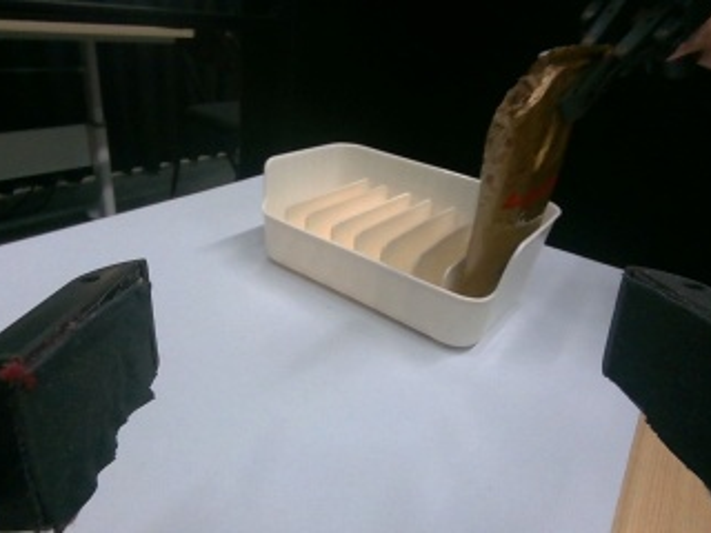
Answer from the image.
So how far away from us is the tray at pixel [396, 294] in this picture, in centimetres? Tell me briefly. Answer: The tray at pixel [396, 294] is at a depth of 37.2 cm.
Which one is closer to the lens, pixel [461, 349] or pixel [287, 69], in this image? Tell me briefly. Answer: Out of pixel [461, 349] and pixel [287, 69], closest to the camera is pixel [461, 349].
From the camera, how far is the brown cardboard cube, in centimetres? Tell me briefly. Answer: I'd need a view that shows the brown cardboard cube, and this one doesn't.
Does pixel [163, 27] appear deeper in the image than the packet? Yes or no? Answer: yes
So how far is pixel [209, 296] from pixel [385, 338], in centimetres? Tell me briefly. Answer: From pixel [209, 296] to pixel [385, 338] it is 14.7 cm.
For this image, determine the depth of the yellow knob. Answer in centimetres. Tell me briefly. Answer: The camera can't see the yellow knob from here.
